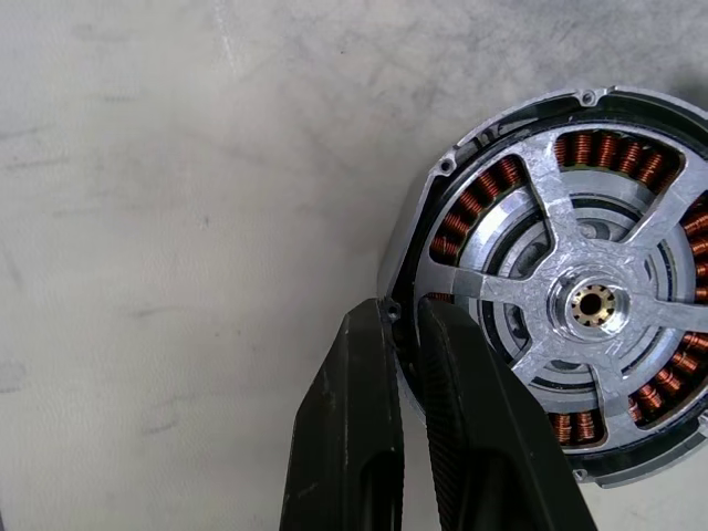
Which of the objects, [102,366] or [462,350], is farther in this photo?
[102,366]

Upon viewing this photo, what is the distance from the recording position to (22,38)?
4.04 inches

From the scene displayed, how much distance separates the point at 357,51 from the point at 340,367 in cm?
8.4

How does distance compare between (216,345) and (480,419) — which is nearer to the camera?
(480,419)

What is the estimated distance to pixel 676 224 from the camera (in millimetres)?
95

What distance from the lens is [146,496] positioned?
0.117m

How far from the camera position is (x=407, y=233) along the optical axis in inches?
3.80

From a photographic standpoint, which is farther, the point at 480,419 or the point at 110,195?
the point at 110,195

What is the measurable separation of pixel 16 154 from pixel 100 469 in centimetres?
8.3

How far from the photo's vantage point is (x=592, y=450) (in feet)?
0.335

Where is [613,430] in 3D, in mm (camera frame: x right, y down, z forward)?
(62, 39, 102)

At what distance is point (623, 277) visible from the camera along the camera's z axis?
0.310 feet

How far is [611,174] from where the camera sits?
0.097m

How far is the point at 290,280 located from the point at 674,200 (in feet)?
0.299

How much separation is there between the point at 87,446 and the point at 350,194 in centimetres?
9.6

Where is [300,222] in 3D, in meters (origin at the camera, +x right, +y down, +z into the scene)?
(-0.013, -0.012, 0.116)

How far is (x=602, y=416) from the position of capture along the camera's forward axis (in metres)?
0.101

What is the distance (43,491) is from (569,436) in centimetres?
13.4

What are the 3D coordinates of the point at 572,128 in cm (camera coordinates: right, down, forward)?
(4.8, -3.0, 9.3)

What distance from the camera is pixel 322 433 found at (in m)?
0.062

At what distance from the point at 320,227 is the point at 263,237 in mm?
15
